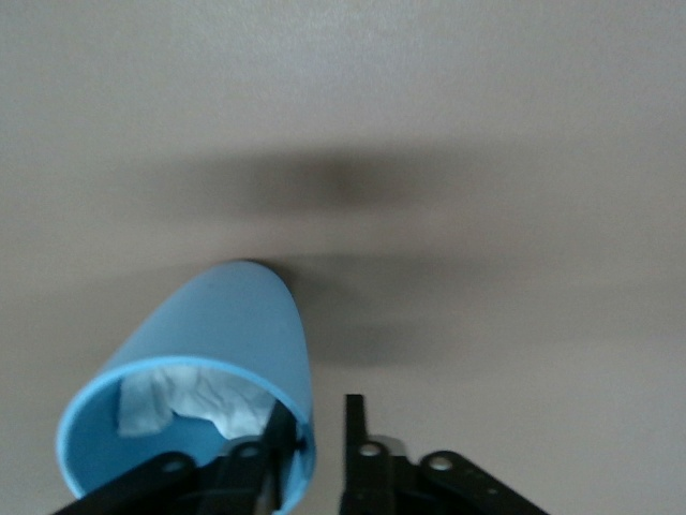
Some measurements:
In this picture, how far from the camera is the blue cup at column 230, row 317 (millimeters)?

147

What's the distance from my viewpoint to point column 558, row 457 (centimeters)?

27.8

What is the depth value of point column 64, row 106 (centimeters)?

18.9

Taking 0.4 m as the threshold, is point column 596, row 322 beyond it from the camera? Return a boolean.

False

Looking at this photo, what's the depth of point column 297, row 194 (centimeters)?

20.7

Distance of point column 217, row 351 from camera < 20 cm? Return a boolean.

True

